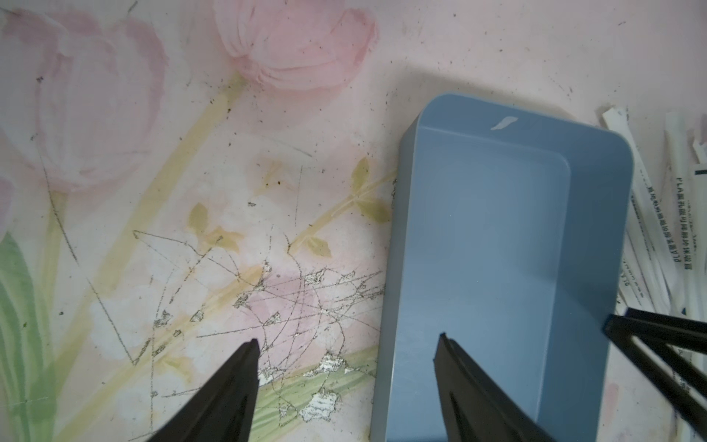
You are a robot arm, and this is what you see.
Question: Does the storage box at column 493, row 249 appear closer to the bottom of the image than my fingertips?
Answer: no

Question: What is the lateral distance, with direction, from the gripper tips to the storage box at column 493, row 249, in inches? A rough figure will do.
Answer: right: 5 inches

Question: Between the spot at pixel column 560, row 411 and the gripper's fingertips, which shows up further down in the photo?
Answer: the spot at pixel column 560, row 411

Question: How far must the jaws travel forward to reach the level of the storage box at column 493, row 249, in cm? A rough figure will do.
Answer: 12 centimetres

